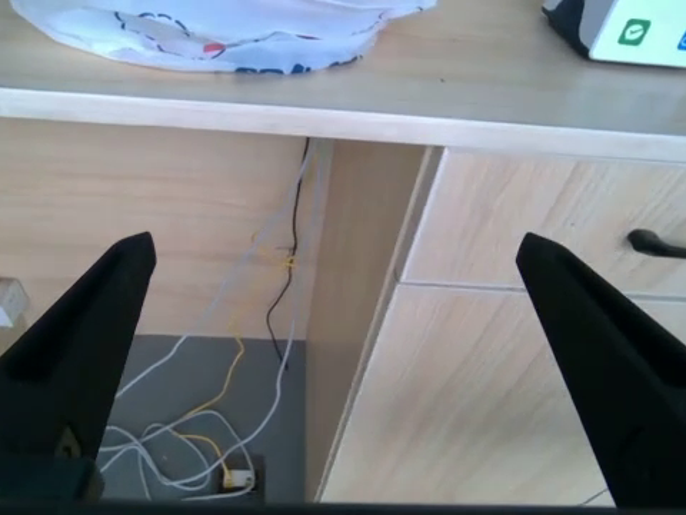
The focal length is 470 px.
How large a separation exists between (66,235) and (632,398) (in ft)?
3.575

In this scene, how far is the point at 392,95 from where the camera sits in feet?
1.010

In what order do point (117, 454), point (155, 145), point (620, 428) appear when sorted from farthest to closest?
point (117, 454)
point (155, 145)
point (620, 428)

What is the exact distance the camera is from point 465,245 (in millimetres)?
371

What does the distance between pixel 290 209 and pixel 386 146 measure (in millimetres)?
535

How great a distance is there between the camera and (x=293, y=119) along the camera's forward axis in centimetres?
28.3

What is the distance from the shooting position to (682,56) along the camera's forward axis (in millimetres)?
384

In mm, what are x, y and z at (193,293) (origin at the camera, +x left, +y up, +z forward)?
(356, -88, 1116)

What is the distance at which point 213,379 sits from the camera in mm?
1155

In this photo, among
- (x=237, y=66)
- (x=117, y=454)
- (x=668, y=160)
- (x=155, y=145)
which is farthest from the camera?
(x=117, y=454)

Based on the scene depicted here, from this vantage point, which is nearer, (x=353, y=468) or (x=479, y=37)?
(x=479, y=37)

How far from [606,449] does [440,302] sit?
32.0 cm

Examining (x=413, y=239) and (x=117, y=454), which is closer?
(x=413, y=239)

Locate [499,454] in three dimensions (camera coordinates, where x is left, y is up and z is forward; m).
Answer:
(-0.212, -0.268, 0.663)

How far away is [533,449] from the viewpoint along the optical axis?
2.148 feet

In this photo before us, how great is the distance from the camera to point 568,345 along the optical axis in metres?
0.115

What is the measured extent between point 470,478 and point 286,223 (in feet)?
1.842

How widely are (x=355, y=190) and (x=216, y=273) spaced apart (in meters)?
0.577

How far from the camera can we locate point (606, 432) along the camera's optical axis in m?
0.100

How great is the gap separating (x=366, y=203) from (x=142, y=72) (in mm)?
279

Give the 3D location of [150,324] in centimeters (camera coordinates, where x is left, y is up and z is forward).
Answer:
(49.4, -17.2, 119.3)

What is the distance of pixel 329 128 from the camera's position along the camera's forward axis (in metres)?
0.289

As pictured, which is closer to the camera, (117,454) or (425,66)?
(425,66)
